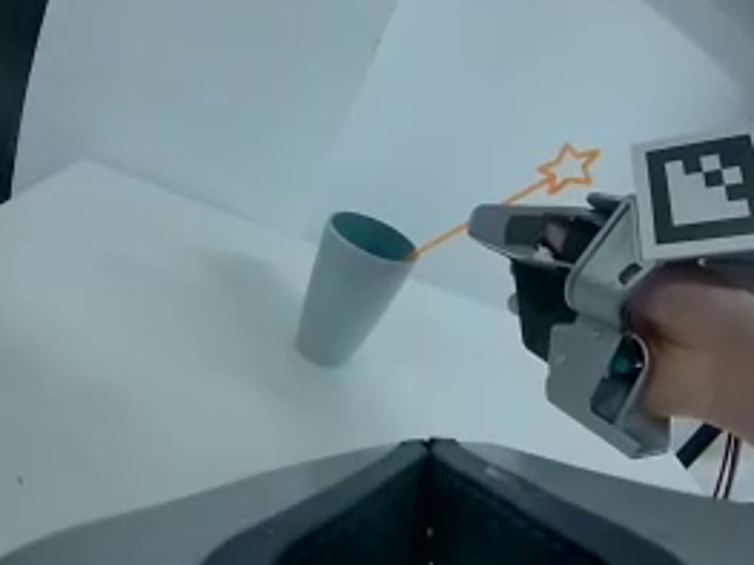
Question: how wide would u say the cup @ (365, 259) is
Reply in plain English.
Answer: Somewhere near 6.6 cm.

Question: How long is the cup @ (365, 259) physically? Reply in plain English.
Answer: Looks like 13.4 cm.

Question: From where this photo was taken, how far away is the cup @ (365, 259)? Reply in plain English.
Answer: That's 31.7 cm.

